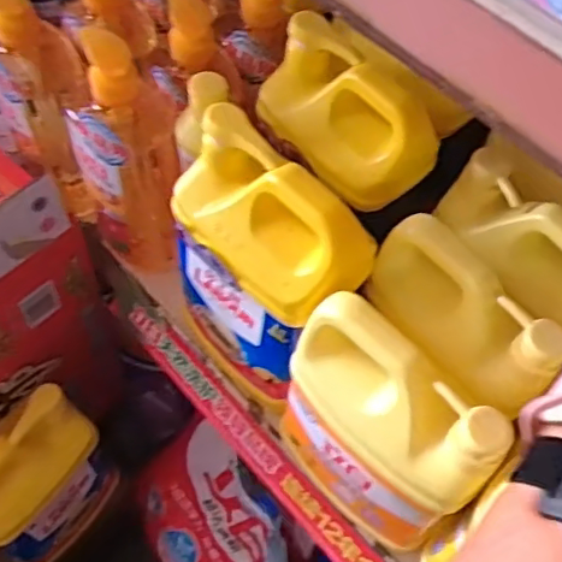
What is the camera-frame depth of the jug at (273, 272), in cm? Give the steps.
Edge pixels: (203, 115), (373, 267)
Physical size parallel to the image plane: about 17.3 cm
Size in the image = sqrt((373 - 203)^2 + (267 - 115)^2) = 228 px
Focal length: about 680 px
Depth = focal length * physical size / size in the image = 680 * 17.3 / 228 = 51.6 cm
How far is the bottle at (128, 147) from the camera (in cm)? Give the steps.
Edge pixels: (113, 33), (133, 265)
Physical size parallel to the image plane: about 20.5 cm
Size in the image = sqrt((133 - 113)^2 + (265 - 33)^2) = 233 px
Depth = focal length * physical size / size in the image = 680 * 20.5 / 233 = 59.8 cm
